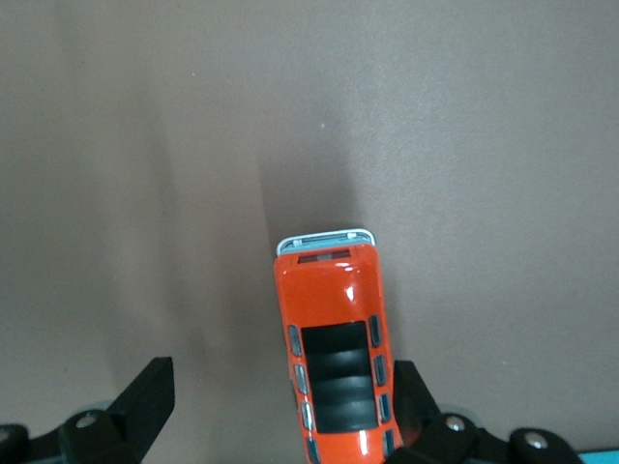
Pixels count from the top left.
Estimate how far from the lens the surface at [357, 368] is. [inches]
6.1
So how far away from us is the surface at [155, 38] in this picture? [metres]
0.192
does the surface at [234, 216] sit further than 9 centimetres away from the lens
yes
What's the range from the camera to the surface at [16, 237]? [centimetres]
21.3
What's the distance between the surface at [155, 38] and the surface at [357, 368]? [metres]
0.190
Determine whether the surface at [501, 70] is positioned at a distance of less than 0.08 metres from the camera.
no
